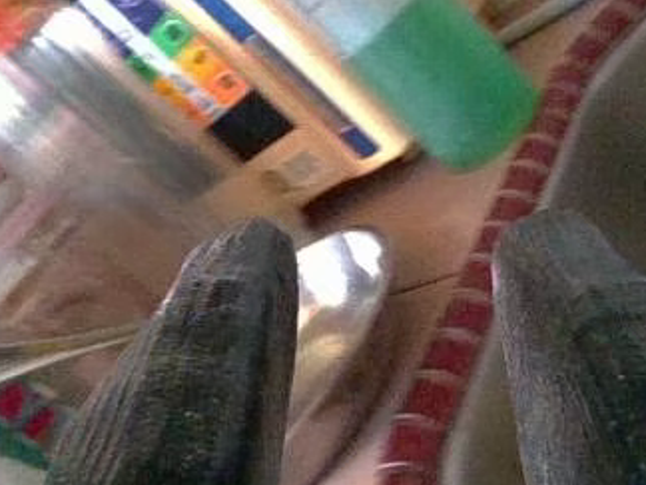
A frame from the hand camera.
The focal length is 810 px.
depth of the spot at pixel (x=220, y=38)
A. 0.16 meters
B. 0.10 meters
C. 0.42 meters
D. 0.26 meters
C
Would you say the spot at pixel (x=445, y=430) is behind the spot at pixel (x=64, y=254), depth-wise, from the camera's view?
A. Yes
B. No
B
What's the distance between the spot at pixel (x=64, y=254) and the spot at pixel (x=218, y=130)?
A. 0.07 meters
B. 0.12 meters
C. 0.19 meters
B
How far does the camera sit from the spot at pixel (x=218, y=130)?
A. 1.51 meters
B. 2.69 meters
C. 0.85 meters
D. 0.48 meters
D
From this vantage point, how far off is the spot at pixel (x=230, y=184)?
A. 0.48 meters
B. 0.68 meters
A
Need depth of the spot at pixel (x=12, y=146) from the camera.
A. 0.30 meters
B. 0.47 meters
B
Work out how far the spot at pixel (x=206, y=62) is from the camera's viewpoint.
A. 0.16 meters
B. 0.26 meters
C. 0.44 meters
C
